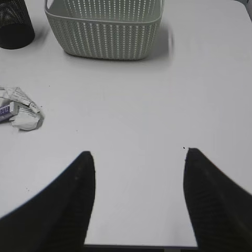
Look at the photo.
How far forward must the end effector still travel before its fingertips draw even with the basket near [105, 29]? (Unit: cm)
35.0 cm

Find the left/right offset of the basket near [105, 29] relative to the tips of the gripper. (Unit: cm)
5.2 cm to the left

